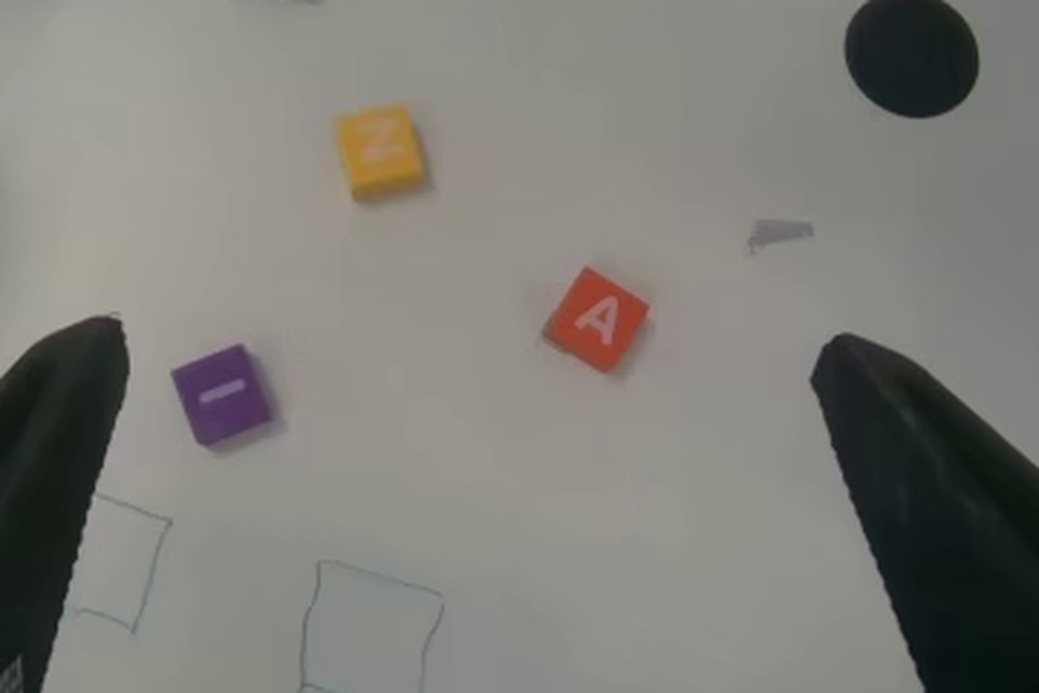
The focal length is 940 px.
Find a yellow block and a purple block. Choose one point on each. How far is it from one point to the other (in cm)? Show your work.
Yellow block: at (382, 154), depth ≈ 37.0 cm
Purple block: at (220, 388), depth ≈ 35.4 cm
Gap across the image ≈ 11.1 cm
Depth gap = 37.0 - 35.4 = 1.6 cm
Distance = sqrt(gap across the image^2 + depth gap^2) = sqrt(11.1^2 + 1.6^2) = 11.2 cm
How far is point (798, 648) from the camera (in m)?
0.362
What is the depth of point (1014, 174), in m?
0.397
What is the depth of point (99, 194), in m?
0.381
